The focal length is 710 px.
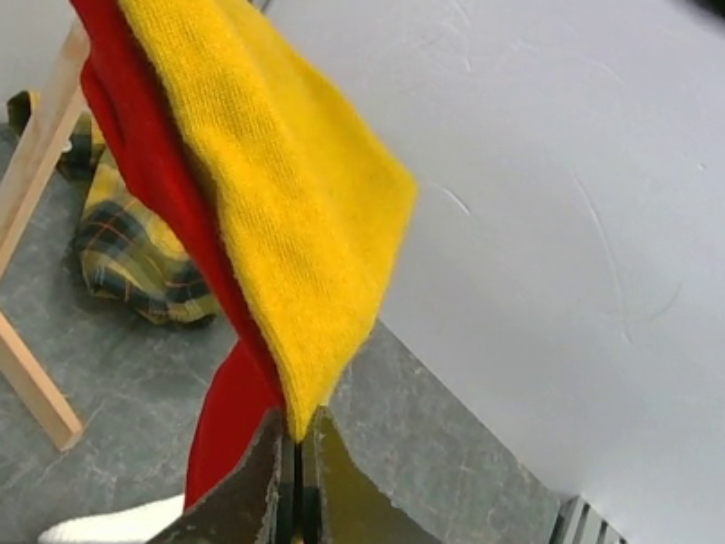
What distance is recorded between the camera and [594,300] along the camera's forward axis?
82.4 centimetres

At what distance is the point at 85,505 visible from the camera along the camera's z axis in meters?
0.45

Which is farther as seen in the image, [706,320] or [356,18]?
[356,18]

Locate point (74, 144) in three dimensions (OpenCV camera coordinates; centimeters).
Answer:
(-28.6, -12.7, 68.8)

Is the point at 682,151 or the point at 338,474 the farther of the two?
the point at 682,151

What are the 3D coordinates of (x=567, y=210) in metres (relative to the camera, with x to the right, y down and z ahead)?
(0.230, -0.067, 0.818)

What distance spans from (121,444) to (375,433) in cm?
29.0

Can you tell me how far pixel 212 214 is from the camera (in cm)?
11.9

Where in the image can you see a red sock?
[128, 97]

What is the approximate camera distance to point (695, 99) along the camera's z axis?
2.460 feet

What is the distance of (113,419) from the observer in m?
0.51

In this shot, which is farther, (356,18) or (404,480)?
(356,18)

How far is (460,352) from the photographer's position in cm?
89.5

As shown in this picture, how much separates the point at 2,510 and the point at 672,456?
71.9cm

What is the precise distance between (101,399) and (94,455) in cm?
5.2

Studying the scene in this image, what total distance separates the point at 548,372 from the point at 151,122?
800 millimetres

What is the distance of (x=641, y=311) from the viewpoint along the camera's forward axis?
80.6cm

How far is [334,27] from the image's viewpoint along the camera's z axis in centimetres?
89.1
